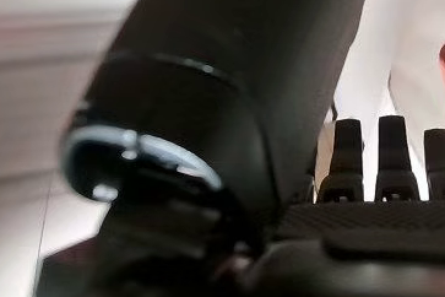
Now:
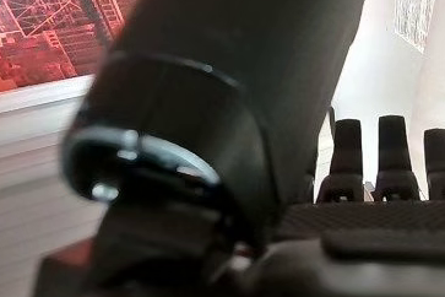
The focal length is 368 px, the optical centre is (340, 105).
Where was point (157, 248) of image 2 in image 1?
on the gripper
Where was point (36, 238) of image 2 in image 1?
[15, 118]
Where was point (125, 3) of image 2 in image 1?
out of view
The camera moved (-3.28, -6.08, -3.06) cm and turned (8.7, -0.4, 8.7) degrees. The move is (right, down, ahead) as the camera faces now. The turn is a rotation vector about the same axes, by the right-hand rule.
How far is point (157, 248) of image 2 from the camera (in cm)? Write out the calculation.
Same point in image 1: it moves with the camera, so can't triangulate
Estimated depth ~ 5.2 cm
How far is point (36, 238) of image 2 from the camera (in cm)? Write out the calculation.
Same point in image 1: (15, 118)
Lens distortion: small
With the camera's turn undone = (15, 118) rotated by (-8.7, 0.4, -8.7) degrees = (21, 225)
Shift in x = 21 - 36 = -15 px
Pixels from centre = 21 - 340 = -319 px
Depth = (focal length * move right - pixels from centre * move ahead) / shift = (368 * (-3.28) - (-319) * (-3.06)) / (-15) = (-1207.04 - 976.14) / (-15) = -2183.18 / (-15) = 145.5 cm
